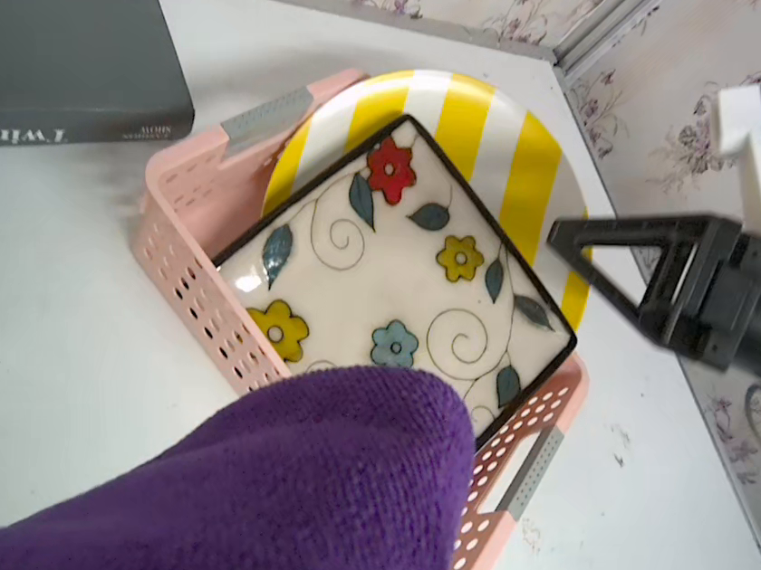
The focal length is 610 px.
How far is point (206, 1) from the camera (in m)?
0.527
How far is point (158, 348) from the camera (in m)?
0.384
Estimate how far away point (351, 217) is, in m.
0.435
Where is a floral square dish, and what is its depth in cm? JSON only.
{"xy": [380, 272], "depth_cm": 43.6}
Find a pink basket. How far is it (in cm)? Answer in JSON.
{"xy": [210, 175], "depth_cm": 39.8}
